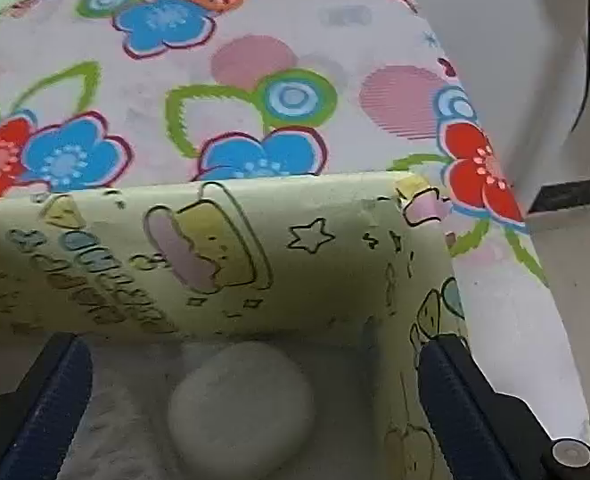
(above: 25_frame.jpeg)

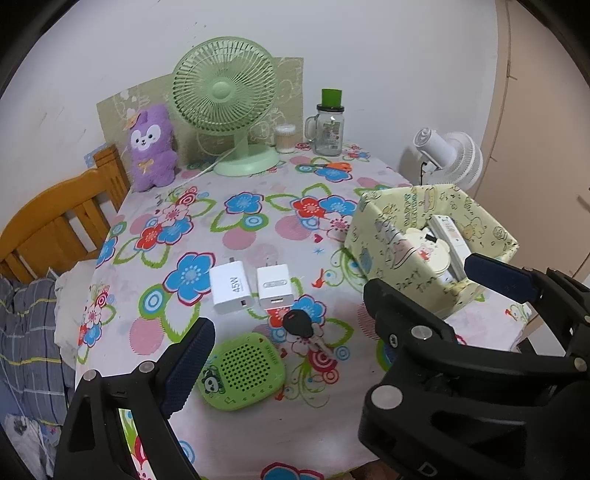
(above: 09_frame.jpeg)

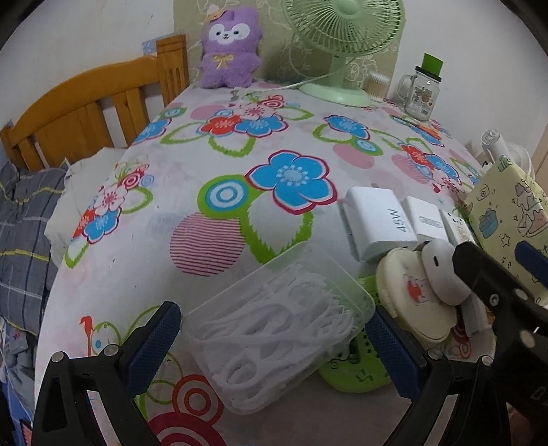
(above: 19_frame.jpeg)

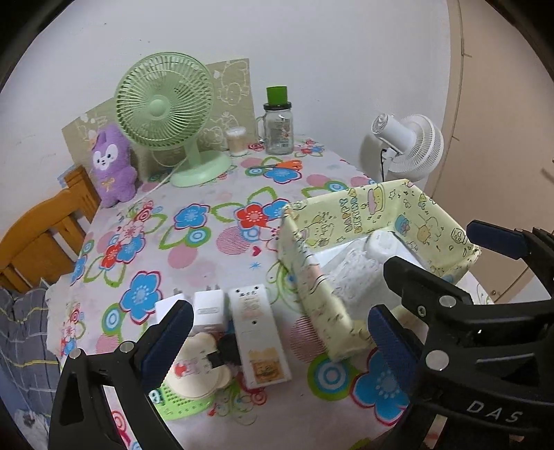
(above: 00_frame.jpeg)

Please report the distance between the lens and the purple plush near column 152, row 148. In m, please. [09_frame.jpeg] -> 0.420
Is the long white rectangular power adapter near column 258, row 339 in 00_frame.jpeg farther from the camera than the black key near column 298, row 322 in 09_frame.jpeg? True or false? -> False.
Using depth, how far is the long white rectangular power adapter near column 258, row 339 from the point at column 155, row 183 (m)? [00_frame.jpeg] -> 0.518
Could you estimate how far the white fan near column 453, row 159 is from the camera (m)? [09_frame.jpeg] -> 0.633
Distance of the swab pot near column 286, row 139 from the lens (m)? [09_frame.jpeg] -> 0.561
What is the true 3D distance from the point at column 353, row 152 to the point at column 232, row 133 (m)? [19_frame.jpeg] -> 0.155
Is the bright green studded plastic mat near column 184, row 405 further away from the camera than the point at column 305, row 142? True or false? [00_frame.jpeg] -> False.
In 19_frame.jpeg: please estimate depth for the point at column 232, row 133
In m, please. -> 0.270
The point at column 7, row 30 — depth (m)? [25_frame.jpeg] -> 0.372
